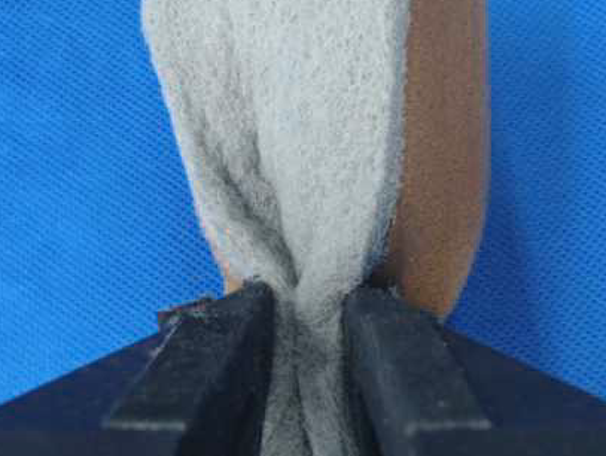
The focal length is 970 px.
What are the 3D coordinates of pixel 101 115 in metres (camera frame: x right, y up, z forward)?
(-0.038, 0.021, 0.186)

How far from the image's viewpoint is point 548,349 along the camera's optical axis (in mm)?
173

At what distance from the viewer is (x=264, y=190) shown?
16.4 cm

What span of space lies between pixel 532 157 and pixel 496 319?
0.031 meters

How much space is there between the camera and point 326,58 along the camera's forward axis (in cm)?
15.5

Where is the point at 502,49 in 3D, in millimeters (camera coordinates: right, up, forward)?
(37, 33, 183)

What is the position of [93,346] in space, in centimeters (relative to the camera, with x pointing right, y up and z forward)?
(-3.8, -2.2, 17.7)

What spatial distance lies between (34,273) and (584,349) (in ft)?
0.335

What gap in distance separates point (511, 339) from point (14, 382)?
92 millimetres

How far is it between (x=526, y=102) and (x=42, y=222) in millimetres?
94

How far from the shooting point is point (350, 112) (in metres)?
0.155

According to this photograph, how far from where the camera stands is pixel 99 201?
183 mm

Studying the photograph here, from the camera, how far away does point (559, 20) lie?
184 millimetres

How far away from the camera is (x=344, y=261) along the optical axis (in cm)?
15.4

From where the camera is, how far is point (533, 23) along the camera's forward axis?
0.603 ft

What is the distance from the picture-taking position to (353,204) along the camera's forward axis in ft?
0.507
